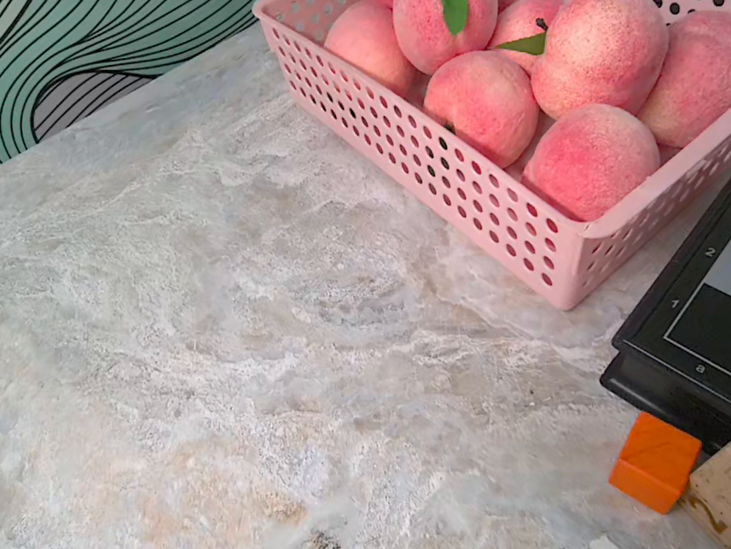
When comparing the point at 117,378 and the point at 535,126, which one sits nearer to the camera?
the point at 117,378

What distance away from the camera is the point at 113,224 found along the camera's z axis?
0.469 m

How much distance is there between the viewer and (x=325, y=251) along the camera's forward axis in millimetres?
416

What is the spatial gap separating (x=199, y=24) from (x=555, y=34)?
433 millimetres

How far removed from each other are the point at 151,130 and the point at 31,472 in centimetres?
30.4

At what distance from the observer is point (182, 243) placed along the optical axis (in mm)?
444

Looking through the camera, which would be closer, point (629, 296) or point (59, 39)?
point (629, 296)

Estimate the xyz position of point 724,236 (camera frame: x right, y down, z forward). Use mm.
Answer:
(197, -18, 322)

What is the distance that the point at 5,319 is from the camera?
42.7 centimetres

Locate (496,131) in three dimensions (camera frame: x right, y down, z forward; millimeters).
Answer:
(87, -89, 392)

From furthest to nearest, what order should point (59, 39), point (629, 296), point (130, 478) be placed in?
point (59, 39)
point (629, 296)
point (130, 478)

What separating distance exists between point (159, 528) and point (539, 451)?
213 millimetres

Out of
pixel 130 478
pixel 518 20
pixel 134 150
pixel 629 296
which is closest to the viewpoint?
pixel 130 478

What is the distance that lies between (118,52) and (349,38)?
30.5 cm

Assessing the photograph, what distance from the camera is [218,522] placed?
30.9cm

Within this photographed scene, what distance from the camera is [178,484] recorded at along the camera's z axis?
0.327 metres

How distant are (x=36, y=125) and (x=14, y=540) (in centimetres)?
42.5

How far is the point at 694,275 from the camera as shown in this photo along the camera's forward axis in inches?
12.28

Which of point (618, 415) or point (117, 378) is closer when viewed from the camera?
point (618, 415)

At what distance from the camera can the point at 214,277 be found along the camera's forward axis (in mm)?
418

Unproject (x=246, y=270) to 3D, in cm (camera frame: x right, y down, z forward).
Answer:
(-8.7, -0.2, 41.8)

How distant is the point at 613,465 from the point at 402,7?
30.6cm

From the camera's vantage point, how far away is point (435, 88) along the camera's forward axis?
0.406 m
